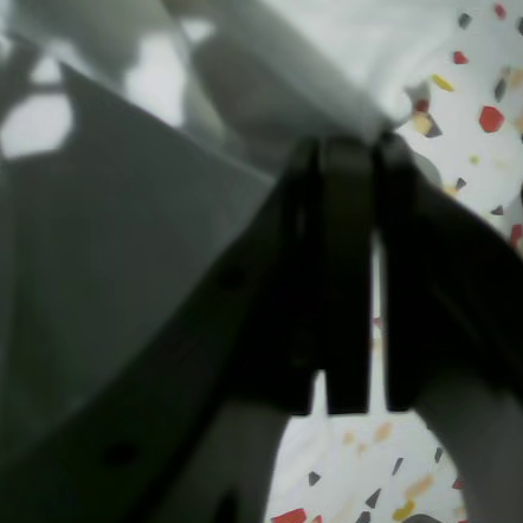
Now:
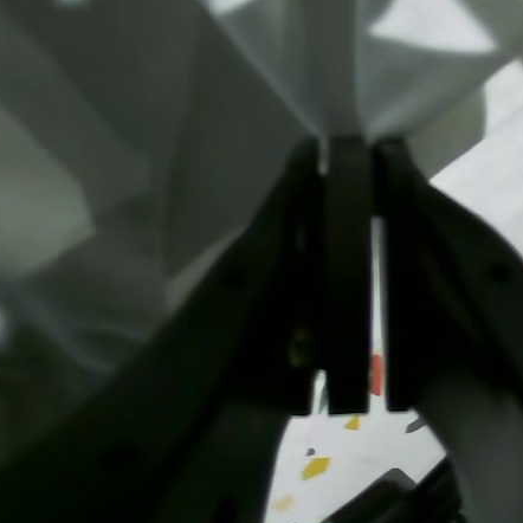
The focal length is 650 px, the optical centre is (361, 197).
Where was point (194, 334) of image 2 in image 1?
on the gripper
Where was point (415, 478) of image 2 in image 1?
out of view
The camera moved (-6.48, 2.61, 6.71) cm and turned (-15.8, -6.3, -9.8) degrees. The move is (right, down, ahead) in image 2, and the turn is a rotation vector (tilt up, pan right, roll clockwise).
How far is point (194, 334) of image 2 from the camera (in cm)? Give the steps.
Same point in image 1: it moves with the camera, so can't triangulate
Estimated depth ≈ 7.3 cm
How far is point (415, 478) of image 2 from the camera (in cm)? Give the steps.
Same point in image 1: out of view, so can't triangulate
Estimated depth ≈ 28.3 cm
